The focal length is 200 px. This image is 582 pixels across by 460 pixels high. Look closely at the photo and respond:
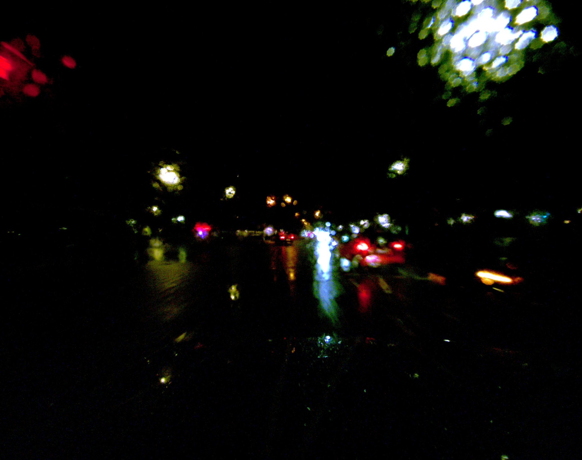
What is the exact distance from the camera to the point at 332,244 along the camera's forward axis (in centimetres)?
2076

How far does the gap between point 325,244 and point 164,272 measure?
52.8 ft

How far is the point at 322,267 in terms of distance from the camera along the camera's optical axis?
8835mm

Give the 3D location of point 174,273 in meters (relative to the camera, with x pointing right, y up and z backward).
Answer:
(-4.90, -1.70, -8.51)

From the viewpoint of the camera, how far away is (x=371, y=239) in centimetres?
713

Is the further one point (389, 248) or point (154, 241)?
point (154, 241)

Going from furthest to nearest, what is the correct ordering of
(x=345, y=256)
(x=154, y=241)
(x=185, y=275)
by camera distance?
(x=154, y=241) → (x=345, y=256) → (x=185, y=275)

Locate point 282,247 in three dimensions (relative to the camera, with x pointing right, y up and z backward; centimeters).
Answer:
(-94, -146, -1993)

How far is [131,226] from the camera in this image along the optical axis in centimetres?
1037

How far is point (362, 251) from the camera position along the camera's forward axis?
709 centimetres

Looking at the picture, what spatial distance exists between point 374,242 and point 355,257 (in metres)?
0.81

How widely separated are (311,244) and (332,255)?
9.26 meters

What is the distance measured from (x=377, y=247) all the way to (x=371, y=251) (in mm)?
220

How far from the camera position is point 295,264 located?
32.4 ft

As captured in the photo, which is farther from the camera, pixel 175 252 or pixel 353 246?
pixel 175 252

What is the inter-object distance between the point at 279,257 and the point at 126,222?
327 inches

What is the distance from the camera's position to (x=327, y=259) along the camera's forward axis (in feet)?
36.7

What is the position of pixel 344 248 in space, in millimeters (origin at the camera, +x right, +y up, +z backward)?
(2313, -729, -9089)

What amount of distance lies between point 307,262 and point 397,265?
458 centimetres

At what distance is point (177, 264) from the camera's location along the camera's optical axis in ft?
37.7

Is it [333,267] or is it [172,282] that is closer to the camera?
[172,282]

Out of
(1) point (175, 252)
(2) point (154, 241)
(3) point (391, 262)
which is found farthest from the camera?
(1) point (175, 252)

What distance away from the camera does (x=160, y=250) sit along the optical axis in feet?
70.9
